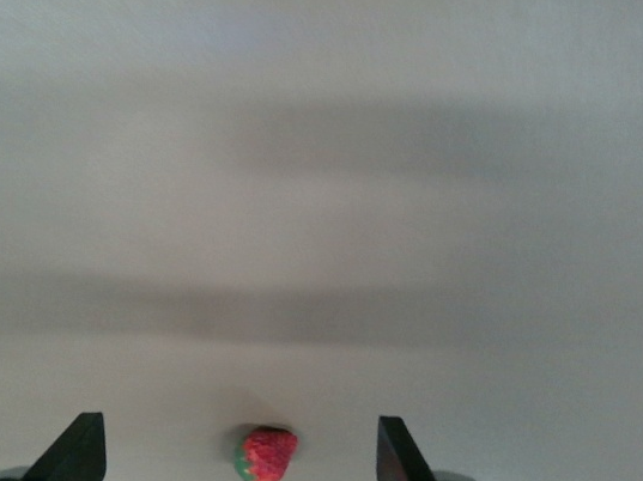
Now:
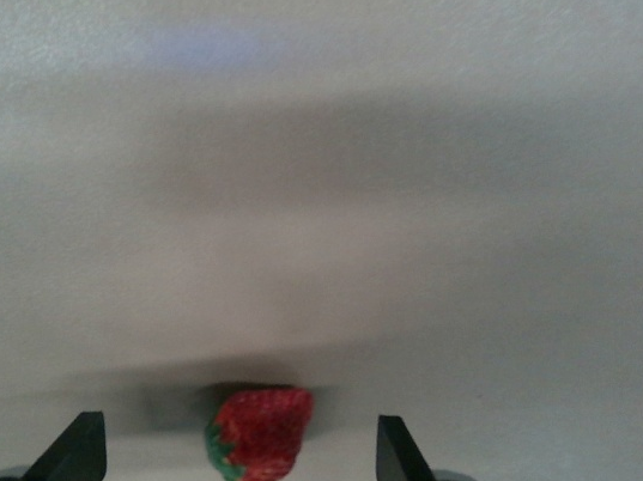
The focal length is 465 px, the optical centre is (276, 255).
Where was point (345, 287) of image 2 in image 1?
[330, 381]
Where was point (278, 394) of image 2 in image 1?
[279, 435]
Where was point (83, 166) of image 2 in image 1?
[201, 303]
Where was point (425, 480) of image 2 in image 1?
on the gripper
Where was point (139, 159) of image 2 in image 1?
[232, 304]
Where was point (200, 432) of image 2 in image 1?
[231, 445]
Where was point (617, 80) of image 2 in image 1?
[493, 300]
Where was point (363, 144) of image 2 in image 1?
[353, 313]
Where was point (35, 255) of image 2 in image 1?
[163, 342]
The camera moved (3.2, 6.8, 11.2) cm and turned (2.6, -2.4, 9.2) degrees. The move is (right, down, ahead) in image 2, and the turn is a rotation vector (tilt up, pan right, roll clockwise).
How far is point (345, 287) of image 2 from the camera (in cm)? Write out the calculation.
Match in image 1: (330, 381)
Lens distortion: small
Without the rotation = (330, 381) rotated by (-2.6, 2.4, -9.2) degrees = (372, 393)
Parallax in y = 393 - 287 = 106 px
Pixels from centre = 393 - 255 = 138 px
Depth = (focal length * move down - pixels from centre * move ahead) / parallax = (465 * 6.8 - 138 * 11.2) / 106 = (3162 - 1545.6) / 106 = 1616.4 / 106 = 15.2 cm
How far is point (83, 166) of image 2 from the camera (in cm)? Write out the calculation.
Match in image 1: (201, 303)
Lens distortion: small
Without the rotation = (201, 303) rotated by (-2.6, 2.4, -9.2) degrees = (231, 334)
Parallax in y = 334 - 166 = 168 px
Pixels from centre = 334 - 255 = 79 px
Depth = (focal length * move down - pixels from centre * move ahead) / parallax = (465 * 6.8 - 79 * 11.2) / 168 = (3162 - 884.8) / 168 = 2277.2 / 168 = 13.6 cm
